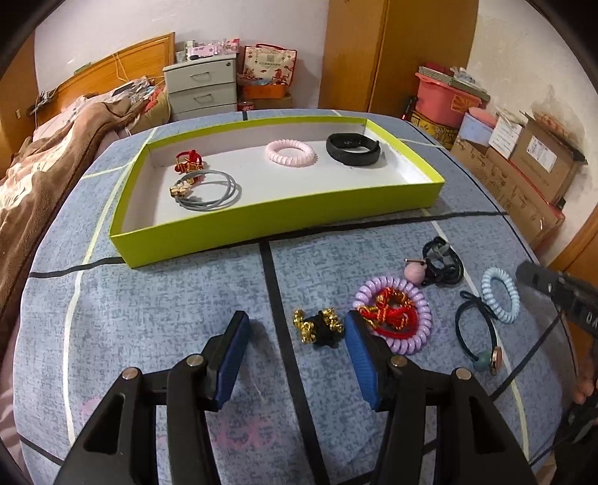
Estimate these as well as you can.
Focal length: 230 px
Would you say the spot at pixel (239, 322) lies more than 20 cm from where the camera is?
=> no
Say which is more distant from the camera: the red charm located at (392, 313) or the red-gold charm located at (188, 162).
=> red-gold charm
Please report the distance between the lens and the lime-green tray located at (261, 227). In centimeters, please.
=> 14.8
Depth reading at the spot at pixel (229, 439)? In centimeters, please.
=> 8.2
